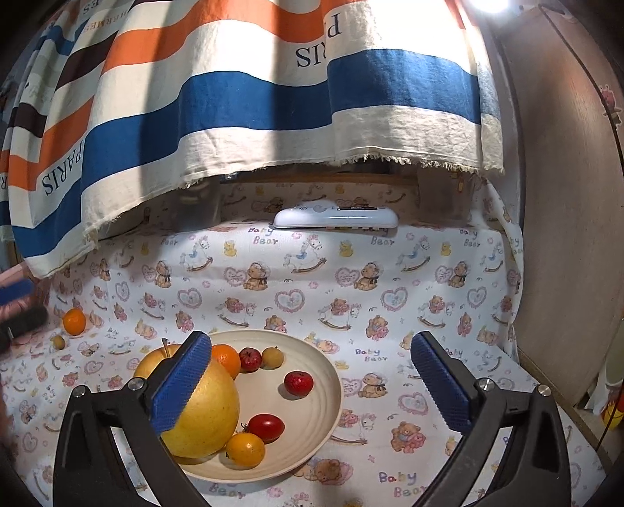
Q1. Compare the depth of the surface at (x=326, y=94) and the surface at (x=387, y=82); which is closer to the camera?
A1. the surface at (x=387, y=82)

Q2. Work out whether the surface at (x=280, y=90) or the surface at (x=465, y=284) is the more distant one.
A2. the surface at (x=465, y=284)

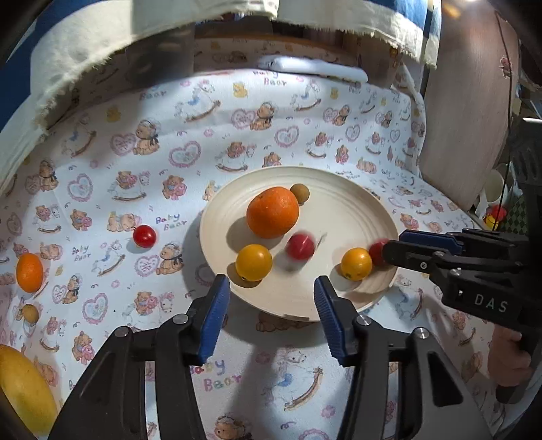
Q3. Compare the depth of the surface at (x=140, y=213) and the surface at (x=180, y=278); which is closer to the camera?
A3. the surface at (x=180, y=278)

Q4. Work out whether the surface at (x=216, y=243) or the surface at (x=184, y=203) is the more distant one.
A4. the surface at (x=184, y=203)

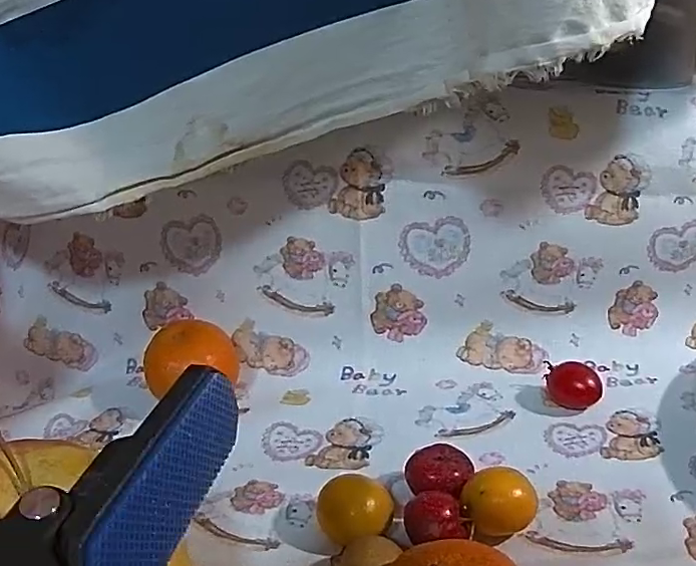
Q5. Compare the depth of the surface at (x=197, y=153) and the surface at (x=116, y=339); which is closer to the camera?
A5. the surface at (x=197, y=153)

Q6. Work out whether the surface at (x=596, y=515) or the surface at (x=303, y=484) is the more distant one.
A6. the surface at (x=303, y=484)

